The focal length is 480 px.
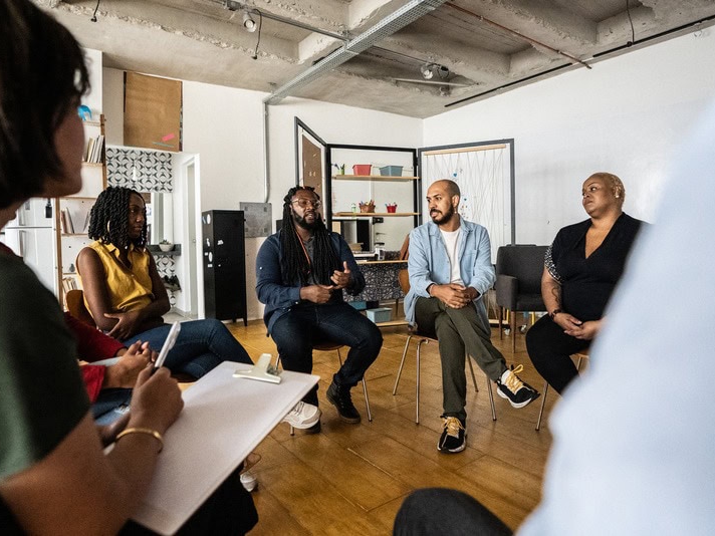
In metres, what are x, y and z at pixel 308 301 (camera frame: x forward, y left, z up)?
(2.74, 0.28, -0.19)

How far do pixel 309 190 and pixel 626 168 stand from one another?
371 cm

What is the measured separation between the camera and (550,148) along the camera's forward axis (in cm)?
569

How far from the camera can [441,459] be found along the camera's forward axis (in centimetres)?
222

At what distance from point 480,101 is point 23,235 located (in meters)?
5.59

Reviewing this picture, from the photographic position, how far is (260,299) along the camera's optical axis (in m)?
2.70

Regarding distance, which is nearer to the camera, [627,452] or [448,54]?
[627,452]

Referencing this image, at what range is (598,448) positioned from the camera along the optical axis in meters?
0.27

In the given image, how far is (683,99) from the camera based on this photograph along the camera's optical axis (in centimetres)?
458

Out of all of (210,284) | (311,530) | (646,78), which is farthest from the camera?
(210,284)

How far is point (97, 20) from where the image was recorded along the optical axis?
411cm

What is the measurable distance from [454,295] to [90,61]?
2.15 metres

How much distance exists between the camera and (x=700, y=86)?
14.7 feet

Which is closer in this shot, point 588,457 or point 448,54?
point 588,457

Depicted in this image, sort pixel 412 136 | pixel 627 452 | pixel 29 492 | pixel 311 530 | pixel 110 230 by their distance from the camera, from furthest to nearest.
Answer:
pixel 412 136, pixel 110 230, pixel 311 530, pixel 29 492, pixel 627 452

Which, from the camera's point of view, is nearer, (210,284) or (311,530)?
(311,530)

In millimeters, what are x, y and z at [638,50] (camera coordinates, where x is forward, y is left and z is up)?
(4891, -2874, 2228)

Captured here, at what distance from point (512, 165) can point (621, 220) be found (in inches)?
104

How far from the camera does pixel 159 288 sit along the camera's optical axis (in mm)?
2388

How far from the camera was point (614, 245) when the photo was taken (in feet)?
7.74

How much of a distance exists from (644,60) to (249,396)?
550cm

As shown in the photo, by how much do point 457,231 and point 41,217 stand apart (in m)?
4.00

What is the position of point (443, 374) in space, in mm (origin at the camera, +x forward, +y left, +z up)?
(2469, -444, -554)
